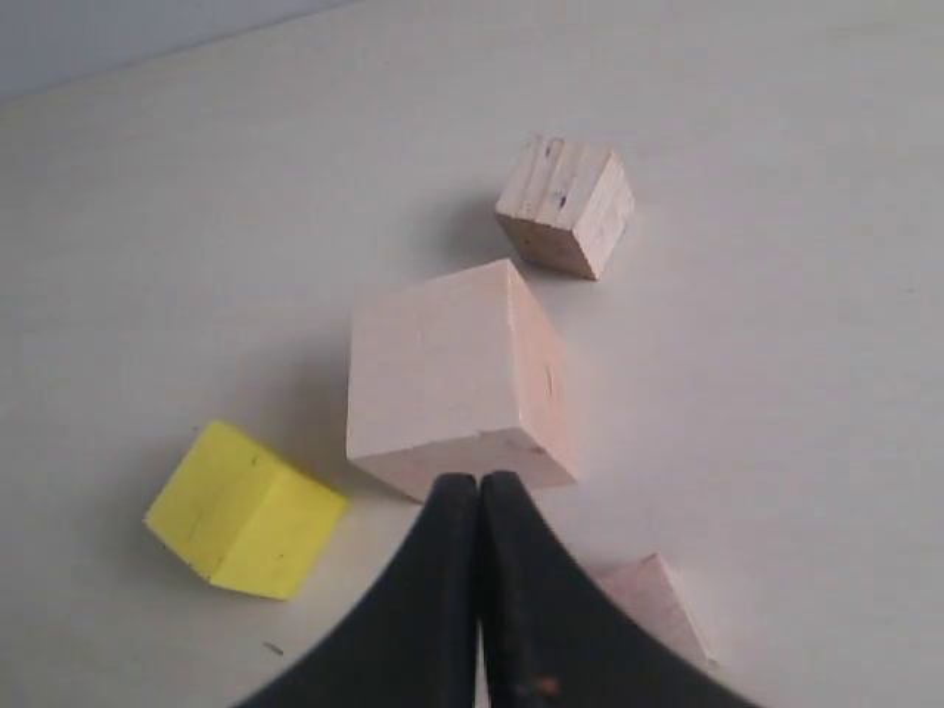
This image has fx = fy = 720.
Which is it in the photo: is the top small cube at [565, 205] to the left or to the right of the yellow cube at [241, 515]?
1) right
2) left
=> 1) right
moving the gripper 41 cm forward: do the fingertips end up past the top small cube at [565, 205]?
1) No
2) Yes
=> 2) Yes
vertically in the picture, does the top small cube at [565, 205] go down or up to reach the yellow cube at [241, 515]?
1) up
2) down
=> 2) down
